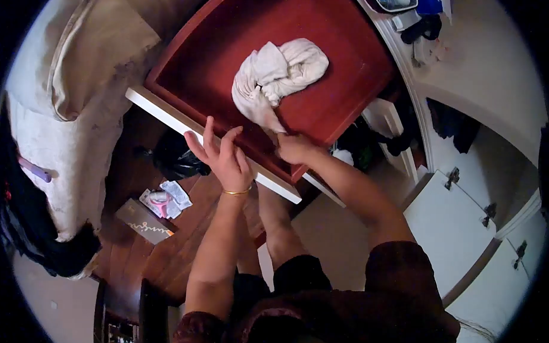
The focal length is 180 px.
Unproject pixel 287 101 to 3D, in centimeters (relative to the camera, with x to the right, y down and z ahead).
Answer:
(3.5, -19.1, 47.2)

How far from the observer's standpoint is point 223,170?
0.328 metres

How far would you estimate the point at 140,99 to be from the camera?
0.768 feet

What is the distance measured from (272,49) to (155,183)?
2.834ft

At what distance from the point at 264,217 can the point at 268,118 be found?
1.309 ft

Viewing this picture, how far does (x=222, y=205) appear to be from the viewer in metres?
0.336

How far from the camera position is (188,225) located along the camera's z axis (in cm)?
107.0

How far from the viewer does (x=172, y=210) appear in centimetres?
92.4

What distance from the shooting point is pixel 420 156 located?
2.006ft

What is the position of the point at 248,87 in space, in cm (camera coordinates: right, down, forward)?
(-6.2, -19.8, 39.8)

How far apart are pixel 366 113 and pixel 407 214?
1.360 ft

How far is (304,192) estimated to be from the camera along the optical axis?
103.9cm

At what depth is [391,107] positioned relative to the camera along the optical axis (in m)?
0.372

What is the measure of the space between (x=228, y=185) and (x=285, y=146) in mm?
163

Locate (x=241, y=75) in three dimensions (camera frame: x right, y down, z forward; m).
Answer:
(-0.075, -0.222, 0.377)

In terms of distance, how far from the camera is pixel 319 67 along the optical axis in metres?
0.370
